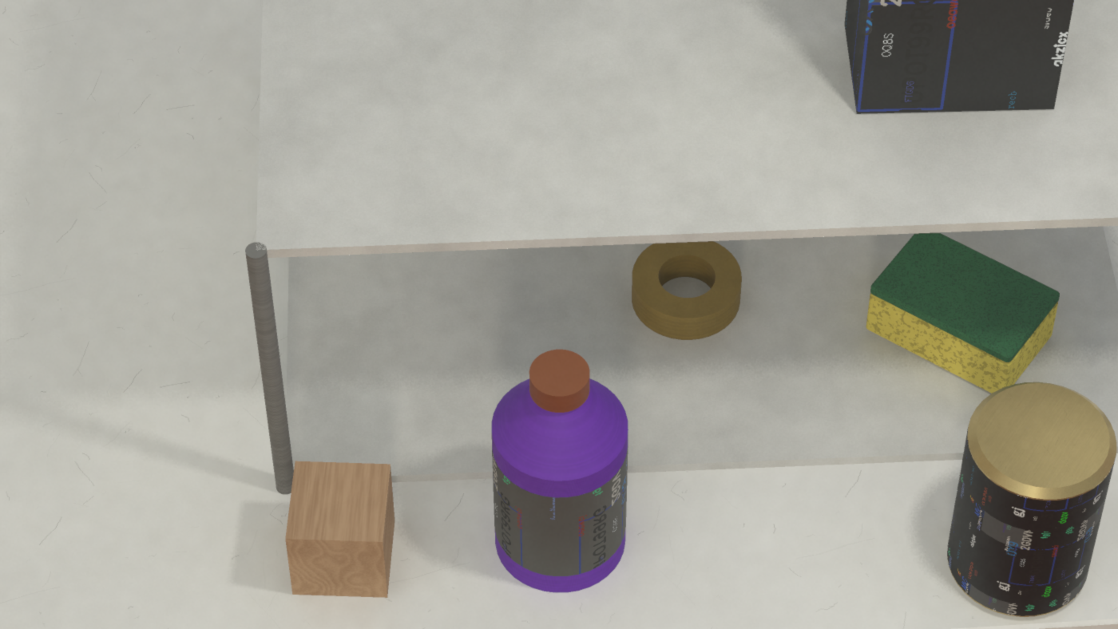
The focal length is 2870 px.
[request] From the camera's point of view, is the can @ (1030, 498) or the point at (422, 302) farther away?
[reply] Measured from the camera, the farther of the point at (422, 302) and the can @ (1030, 498) is the point at (422, 302).
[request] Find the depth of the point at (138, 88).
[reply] The point at (138, 88) is at a depth of 1.74 m.
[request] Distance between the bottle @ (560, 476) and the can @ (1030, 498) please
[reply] Measured point to point, the bottle @ (560, 476) and the can @ (1030, 498) are 0.23 m apart.
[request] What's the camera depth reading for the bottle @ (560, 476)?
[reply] The range from the camera to the bottle @ (560, 476) is 1.42 m.
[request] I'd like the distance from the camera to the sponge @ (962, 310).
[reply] The range from the camera to the sponge @ (962, 310) is 1.56 m.
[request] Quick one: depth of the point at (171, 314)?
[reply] From the viewpoint of this photo, the point at (171, 314) is 1.62 m away.
